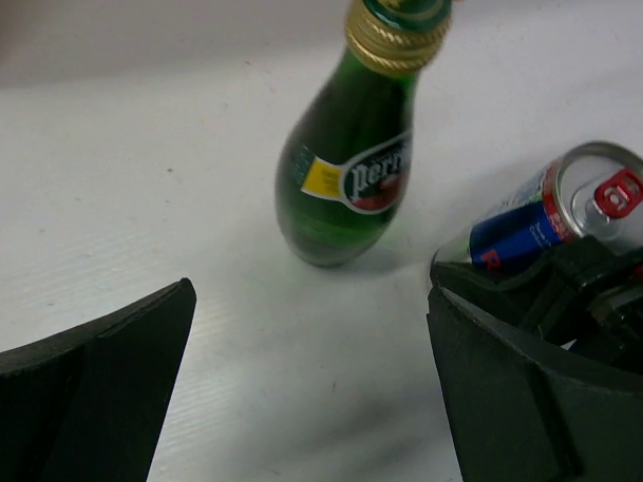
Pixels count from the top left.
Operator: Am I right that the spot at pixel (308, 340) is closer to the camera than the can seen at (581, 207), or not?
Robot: no
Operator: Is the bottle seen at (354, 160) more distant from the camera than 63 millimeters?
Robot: yes
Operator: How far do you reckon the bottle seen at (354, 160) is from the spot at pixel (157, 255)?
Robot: I get 165 millimeters.
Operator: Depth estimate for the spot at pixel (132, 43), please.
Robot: Estimated at 309 millimeters.
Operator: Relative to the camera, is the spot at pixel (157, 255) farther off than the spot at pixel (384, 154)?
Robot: yes
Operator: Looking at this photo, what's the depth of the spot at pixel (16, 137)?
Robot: Looks like 277 millimeters.
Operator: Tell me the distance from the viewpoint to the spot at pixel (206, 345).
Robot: About 252 millimeters from the camera.
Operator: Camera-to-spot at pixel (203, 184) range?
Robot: About 283 millimeters from the camera.
